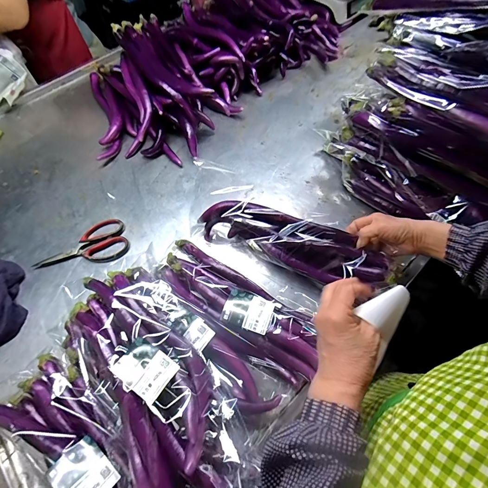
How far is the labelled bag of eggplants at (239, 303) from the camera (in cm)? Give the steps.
Edge pixels: (174, 246), (316, 362)
Actual span across the view ≈ 33.0 cm
Span in the image = √((316 - 174)² + (362 - 246)²) = 183 px
Focal length ≈ 290 px
Depth = focal length · actual span / span in the image = 290 · 33.0 / 183 = 52.3 cm
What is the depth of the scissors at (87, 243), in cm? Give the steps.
Edge pixels: (32, 268), (125, 237)
Actual span across the view ≈ 20.5 cm
Span in the image = √((125 - 32)² + (268 - 237)²) = 98 px
Depth = focal length · actual span / span in the image = 290 · 20.5 / 98 = 60.7 cm
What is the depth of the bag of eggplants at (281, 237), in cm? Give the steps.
Edge pixels: (206, 209), (386, 279)
Actual span across the view ≈ 37.0 cm
Span in the image = √((386 - 206)² + (279 - 209)²) = 193 px
Depth = focal length · actual span / span in the image = 290 · 37.0 / 193 = 55.6 cm
